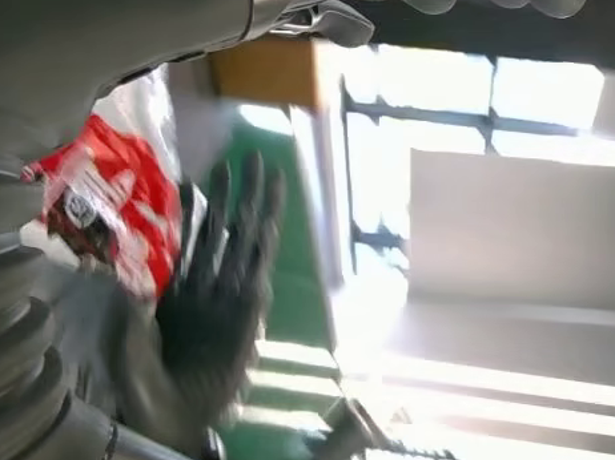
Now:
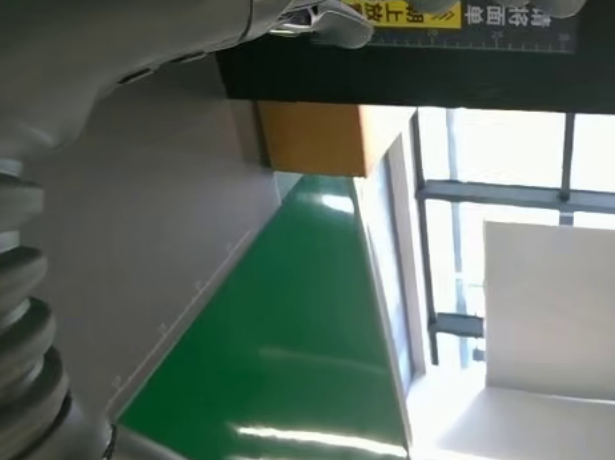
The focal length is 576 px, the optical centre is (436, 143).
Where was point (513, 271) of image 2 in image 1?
[435, 190]
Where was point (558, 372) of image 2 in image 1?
[472, 284]
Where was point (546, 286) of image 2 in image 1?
[466, 205]
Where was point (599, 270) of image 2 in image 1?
[517, 191]
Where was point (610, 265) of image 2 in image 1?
[527, 186]
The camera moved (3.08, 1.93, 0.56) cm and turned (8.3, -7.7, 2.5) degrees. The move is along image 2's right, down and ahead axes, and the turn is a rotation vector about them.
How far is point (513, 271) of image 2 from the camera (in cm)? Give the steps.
In image 1: (435, 190)
Lens distortion: small
Without the rotation = (435, 190) rotated by (-8.3, 7.7, -2.5) degrees = (518, 275)
Parallax in x = 518 - 513 = 5 px, too small to triangulate
Depth by eye: about 331.8 cm
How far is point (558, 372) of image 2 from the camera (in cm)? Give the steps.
In image 1: (472, 284)
Lens distortion: small
Without the rotation = (472, 284) rotated by (-8.3, 7.7, -2.5) degrees = (563, 377)
Parallax in x = 563 - 558 = 5 px, too small to triangulate
Depth by eye: about 352.5 cm
